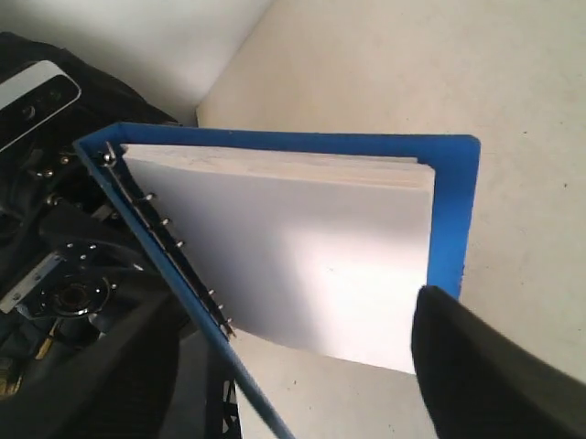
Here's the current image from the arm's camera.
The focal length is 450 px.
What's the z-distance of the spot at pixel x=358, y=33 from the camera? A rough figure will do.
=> 54 centimetres
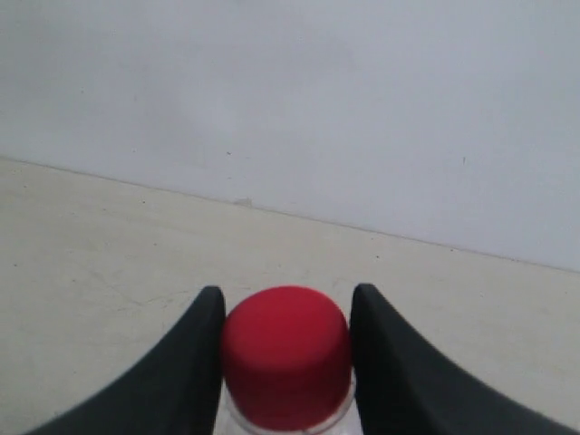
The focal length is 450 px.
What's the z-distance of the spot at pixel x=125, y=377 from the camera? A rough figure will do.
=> 8 centimetres
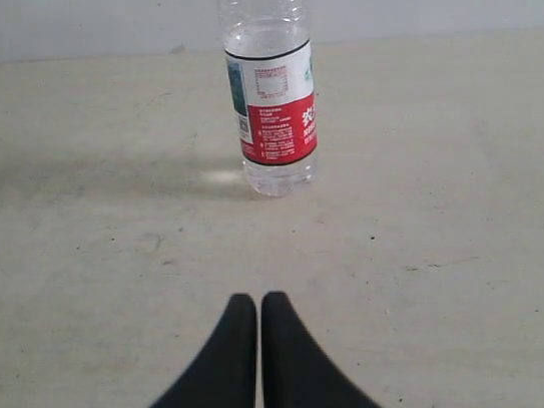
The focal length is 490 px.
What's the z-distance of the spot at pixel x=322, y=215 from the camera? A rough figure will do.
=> 39 centimetres
